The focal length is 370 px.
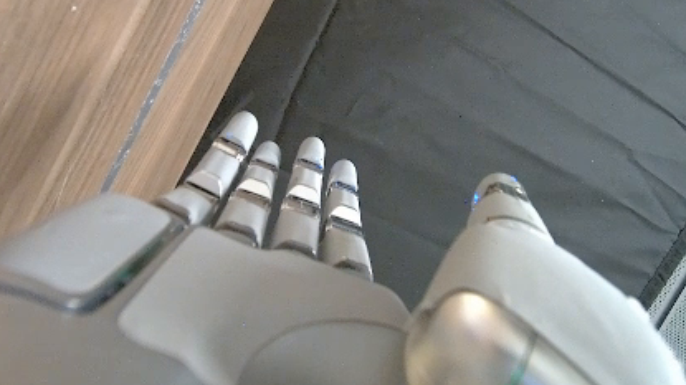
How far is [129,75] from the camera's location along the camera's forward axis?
9.58 inches

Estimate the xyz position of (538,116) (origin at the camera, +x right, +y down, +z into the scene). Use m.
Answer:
(0.328, -0.120, 0.623)

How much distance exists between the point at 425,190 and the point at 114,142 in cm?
47.0

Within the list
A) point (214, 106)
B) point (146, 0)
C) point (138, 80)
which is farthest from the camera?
point (214, 106)

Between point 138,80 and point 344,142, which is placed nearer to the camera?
point 138,80

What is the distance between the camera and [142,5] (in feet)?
0.70

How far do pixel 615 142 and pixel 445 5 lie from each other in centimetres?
37.5

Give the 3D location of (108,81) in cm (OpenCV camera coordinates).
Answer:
(-14.7, -6.5, 22.2)

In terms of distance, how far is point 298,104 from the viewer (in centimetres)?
57.5

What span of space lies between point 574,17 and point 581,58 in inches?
2.50

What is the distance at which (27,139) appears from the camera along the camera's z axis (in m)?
0.18

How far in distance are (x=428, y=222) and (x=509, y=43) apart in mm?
302

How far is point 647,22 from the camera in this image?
2.016ft

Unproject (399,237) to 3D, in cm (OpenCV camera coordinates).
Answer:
(9.5, 6.8, 63.5)

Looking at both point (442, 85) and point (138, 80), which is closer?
point (138, 80)

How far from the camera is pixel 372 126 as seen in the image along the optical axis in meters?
0.59

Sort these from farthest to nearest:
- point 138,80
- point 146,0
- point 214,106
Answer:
1. point 214,106
2. point 138,80
3. point 146,0

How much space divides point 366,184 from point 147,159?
33.8cm

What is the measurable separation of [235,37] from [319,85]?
0.533ft

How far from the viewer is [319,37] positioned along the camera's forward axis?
56.1 centimetres

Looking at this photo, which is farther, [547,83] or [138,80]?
[547,83]

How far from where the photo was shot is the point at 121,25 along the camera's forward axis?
20.4 centimetres

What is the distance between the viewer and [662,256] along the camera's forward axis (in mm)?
717
